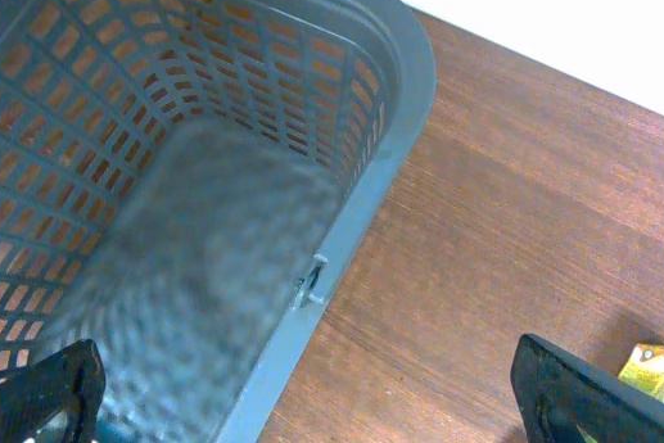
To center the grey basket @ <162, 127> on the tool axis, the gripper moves 17.2 cm to the left and 5.1 cm down.
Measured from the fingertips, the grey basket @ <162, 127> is 44.3 cm away.
